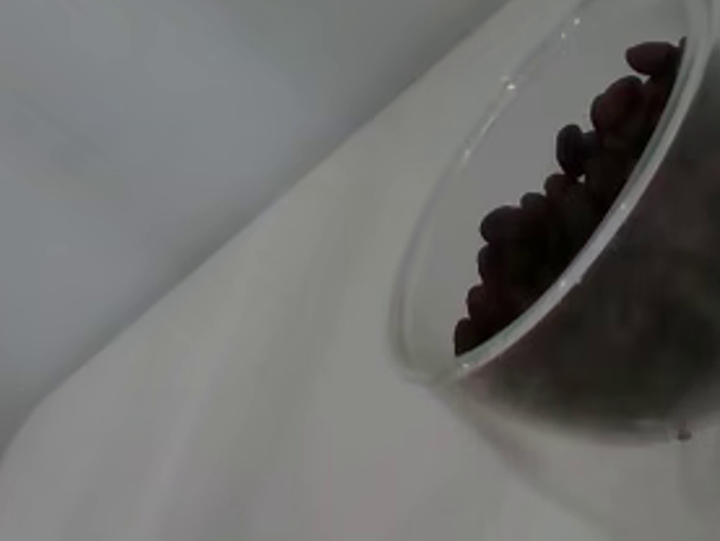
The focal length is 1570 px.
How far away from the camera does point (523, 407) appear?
0.279 meters

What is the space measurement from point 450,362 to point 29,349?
0.681 m

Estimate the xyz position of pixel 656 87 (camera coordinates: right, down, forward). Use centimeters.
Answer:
(5.6, -3.4, 30.0)

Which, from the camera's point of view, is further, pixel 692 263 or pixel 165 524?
pixel 165 524

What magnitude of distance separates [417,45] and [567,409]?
15.50 inches

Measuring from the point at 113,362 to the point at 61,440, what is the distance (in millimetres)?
51

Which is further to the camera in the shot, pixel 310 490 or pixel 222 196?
pixel 222 196

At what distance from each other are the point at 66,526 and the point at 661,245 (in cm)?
52.8

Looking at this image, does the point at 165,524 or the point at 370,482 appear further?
the point at 165,524

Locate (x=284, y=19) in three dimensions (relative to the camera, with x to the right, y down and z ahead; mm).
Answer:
(-32, -105, 661)

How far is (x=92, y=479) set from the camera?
0.741 metres

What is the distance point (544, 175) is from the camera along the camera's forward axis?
322 millimetres

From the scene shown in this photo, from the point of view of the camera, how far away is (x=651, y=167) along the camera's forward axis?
249mm

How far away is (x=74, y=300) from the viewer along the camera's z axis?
2.868 feet

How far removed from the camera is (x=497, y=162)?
32.1cm

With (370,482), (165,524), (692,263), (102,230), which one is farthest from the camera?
(102,230)

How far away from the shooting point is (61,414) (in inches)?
34.51

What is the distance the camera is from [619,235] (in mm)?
251

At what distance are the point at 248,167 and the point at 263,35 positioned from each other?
89 millimetres

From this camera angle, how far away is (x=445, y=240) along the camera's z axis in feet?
1.044

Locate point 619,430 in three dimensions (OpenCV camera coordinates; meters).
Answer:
(0.046, 0.028, 0.280)

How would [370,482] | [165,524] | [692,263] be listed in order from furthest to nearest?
[165,524]
[370,482]
[692,263]

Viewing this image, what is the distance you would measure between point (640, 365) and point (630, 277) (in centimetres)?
2.0
